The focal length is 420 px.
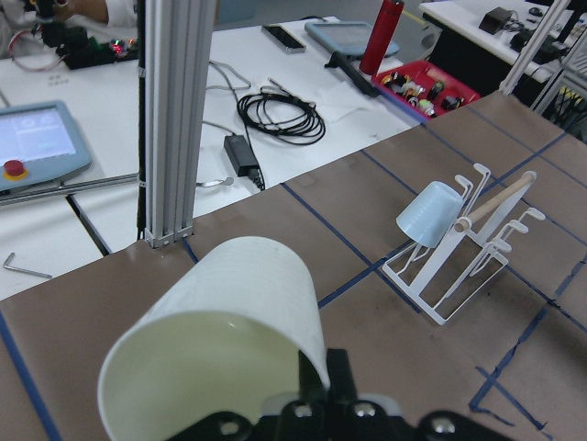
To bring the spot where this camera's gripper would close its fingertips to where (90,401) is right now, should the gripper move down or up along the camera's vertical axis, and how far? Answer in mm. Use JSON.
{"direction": "down", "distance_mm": 145}

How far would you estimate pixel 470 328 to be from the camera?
0.685 meters

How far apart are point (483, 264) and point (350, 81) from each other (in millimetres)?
919

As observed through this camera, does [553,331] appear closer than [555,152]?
Yes

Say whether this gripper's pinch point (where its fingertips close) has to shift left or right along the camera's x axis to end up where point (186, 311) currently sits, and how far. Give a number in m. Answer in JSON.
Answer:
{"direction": "left", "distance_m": 0.045}

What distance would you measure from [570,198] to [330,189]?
63.2 centimetres

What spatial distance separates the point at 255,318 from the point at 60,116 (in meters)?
1.014

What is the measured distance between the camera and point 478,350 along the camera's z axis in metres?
0.655

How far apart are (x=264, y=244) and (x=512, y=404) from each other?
57.7 centimetres

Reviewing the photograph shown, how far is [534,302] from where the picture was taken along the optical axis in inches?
30.24

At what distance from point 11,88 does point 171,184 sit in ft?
2.491

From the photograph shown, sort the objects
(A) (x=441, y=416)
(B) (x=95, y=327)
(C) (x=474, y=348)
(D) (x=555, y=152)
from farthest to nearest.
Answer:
(D) (x=555, y=152) > (C) (x=474, y=348) > (B) (x=95, y=327) > (A) (x=441, y=416)

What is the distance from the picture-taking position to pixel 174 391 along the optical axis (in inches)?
6.61

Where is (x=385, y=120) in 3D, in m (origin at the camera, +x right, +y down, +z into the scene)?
(0.270, -0.303, 1.301)

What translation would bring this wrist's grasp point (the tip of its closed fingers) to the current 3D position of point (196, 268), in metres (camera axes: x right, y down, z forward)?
(-0.051, -0.039, 0.006)

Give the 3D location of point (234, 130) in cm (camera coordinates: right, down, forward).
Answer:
(-16.3, -23.0, 109.9)

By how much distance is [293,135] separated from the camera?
1.117 metres

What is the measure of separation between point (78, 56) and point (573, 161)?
139.4 cm

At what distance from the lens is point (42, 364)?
493 millimetres

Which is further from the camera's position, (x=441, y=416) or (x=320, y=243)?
(x=320, y=243)

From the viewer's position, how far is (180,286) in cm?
15.1

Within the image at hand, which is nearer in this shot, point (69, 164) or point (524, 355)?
point (524, 355)

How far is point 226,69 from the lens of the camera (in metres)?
1.343

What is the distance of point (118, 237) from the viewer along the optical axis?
76.3 centimetres

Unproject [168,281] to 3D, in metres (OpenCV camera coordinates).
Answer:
(-0.189, 0.090, 0.620)

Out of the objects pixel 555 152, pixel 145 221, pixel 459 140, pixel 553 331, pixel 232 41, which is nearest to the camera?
pixel 145 221

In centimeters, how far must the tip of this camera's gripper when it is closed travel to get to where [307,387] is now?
3.2
